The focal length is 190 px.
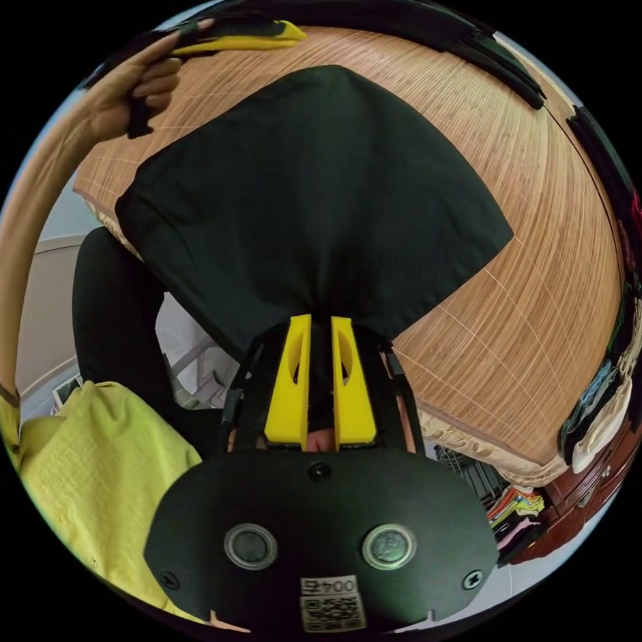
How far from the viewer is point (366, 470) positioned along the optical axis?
0.139ft

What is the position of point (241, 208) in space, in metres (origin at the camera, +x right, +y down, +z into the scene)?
(-0.078, -0.111, 0.158)

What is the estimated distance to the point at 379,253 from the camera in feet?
0.503

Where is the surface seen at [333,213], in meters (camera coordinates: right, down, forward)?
(0.011, -0.094, 0.151)

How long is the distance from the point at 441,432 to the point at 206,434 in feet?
1.427

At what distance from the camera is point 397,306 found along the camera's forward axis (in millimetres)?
166

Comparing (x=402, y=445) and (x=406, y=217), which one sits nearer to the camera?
(x=402, y=445)

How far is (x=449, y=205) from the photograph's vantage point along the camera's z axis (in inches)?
5.01

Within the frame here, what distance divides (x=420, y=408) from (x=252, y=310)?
9.92 inches

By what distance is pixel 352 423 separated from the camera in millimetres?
62

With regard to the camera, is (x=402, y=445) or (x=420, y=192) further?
(x=420, y=192)

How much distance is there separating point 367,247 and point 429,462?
0.507 ft

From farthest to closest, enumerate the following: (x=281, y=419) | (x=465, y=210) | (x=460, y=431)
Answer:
(x=460, y=431), (x=465, y=210), (x=281, y=419)

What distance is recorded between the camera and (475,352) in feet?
0.652

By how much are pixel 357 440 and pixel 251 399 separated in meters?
0.044

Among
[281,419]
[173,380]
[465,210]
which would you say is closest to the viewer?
[281,419]

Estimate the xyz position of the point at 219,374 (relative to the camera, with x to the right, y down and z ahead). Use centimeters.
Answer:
(-60.0, 30.8, 99.6)

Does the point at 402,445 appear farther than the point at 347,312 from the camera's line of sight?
No

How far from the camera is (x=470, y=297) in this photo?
0.185 meters

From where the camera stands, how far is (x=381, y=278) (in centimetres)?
16.0

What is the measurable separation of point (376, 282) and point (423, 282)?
0.145 feet

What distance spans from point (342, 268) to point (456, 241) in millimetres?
109

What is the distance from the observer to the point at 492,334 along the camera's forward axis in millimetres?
190
